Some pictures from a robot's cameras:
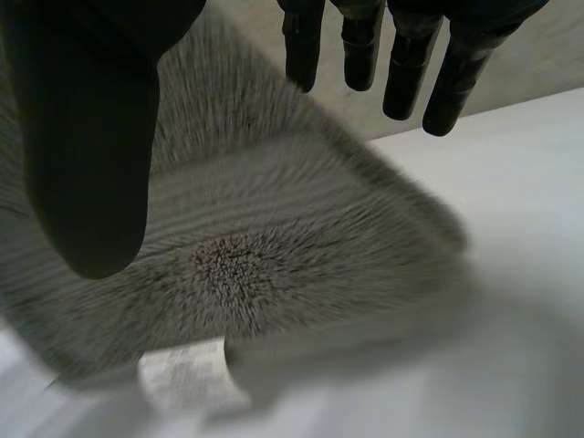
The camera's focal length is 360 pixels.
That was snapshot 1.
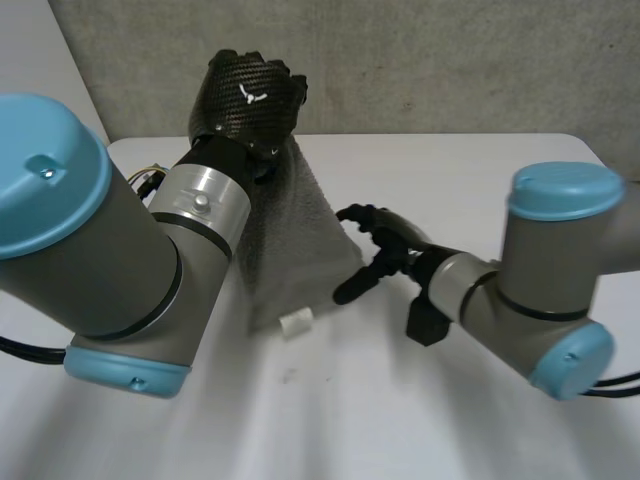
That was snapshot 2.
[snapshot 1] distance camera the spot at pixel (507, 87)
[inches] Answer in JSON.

{"estimate_in": 22.3}

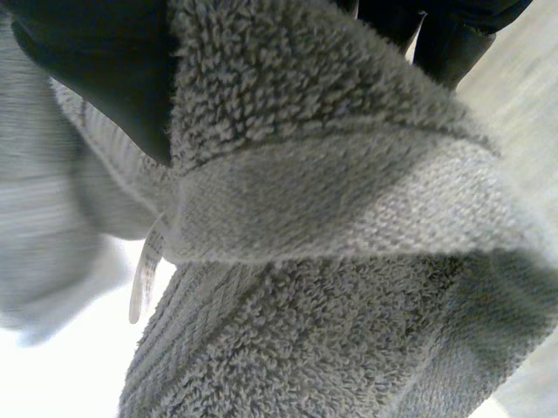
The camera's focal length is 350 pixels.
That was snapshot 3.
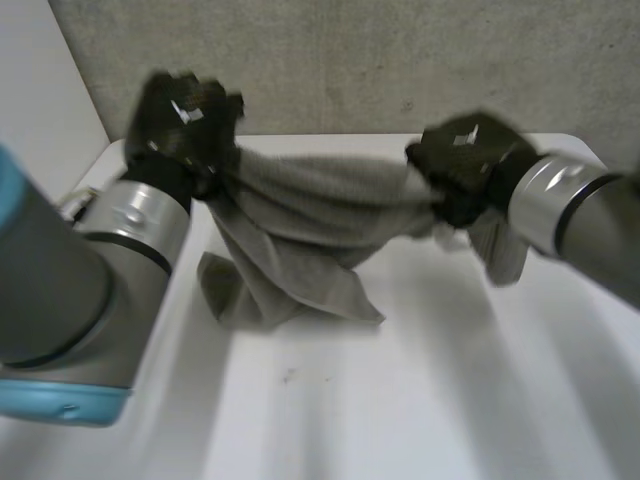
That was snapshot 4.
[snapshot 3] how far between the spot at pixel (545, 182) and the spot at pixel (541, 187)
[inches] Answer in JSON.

{"estimate_in": 0.4}

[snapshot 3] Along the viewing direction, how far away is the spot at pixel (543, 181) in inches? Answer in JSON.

{"estimate_in": 21.1}

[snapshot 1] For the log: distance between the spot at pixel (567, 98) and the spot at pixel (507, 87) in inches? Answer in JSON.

{"estimate_in": 3.4}

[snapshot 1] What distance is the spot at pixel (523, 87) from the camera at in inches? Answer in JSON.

{"estimate_in": 21.8}

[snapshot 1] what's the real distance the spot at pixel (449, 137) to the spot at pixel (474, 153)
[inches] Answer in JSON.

{"estimate_in": 4.2}

